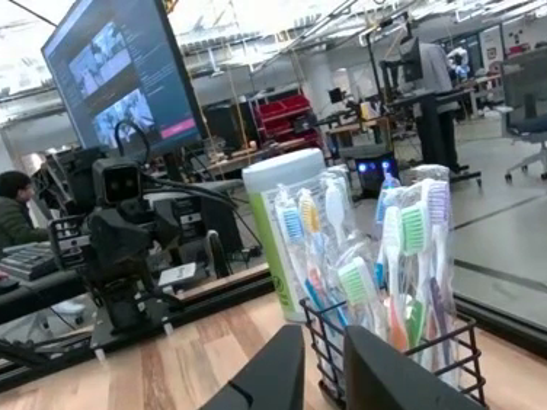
the toothbrush at (x=392, y=240) depth from viewpoint (cm):
31
the toothbrush at (x=392, y=240) L/R:
right
